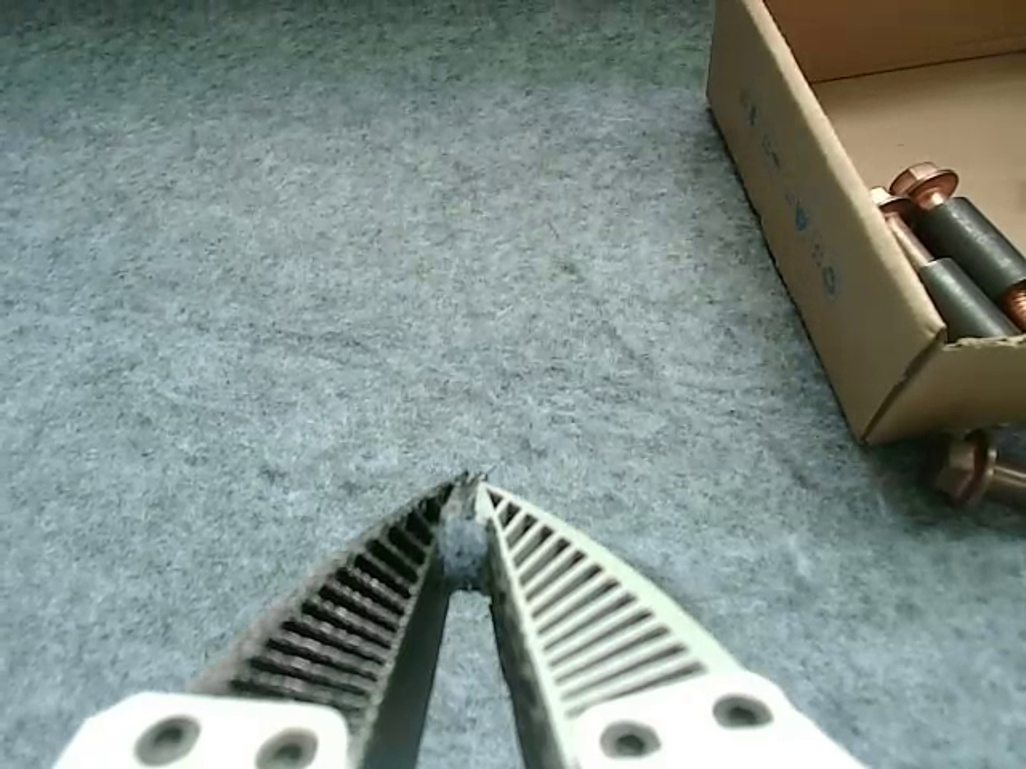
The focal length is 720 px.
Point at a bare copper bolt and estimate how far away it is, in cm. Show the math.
Position in the image: (970, 476)
Opposite edges: (978, 501), (982, 431)
Size in the image = sqrt((982 - 978)**2 + (501 - 431)**2) = 70 px
True size ~ 1.8 cm
Depth = focal length * true size / size in the image = 720 * 1.8 / 70 = 18.5 cm
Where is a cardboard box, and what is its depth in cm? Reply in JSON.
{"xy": [845, 92], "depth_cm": 26.9}
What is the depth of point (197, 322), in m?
0.24
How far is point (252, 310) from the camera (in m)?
0.24
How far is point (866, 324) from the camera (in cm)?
17.8
